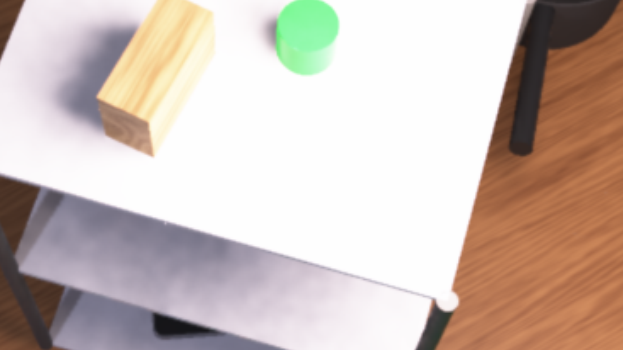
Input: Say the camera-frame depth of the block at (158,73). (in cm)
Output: 87.4
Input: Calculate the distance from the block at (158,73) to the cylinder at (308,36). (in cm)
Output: 10.4
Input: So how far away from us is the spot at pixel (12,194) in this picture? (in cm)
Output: 137.2
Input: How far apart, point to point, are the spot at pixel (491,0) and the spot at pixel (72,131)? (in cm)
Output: 29.8
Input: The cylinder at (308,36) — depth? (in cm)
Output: 91.4
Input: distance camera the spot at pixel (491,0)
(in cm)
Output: 97.1
